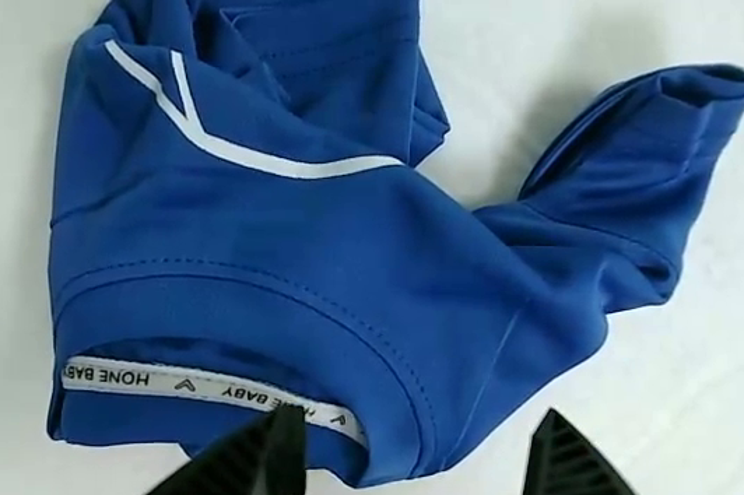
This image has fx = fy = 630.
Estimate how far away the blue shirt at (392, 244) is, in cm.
18.0
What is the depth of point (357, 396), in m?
0.18
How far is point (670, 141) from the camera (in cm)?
16.5
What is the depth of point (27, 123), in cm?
21.2
